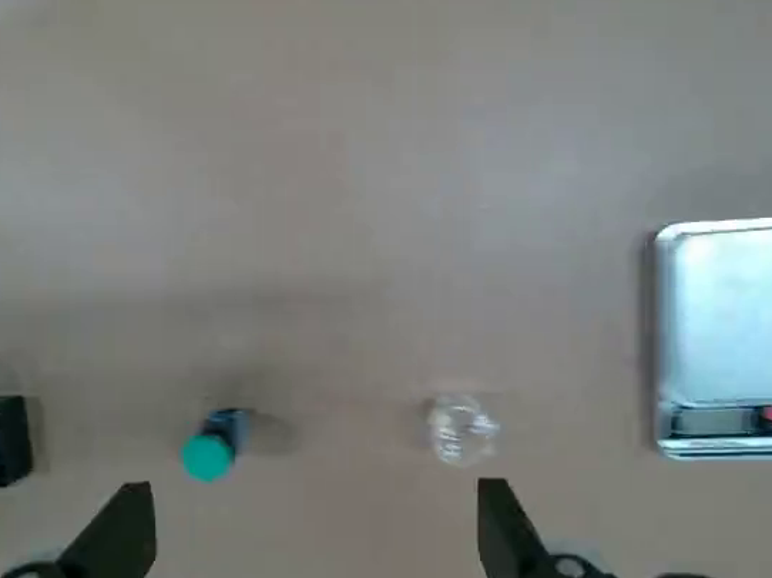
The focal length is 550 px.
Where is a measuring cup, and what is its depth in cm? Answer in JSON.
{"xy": [460, 427], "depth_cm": 49.5}
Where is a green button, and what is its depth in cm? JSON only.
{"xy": [210, 450], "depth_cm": 43.3}
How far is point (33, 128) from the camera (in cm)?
49.6
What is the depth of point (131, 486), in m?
0.14
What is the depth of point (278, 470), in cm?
51.2
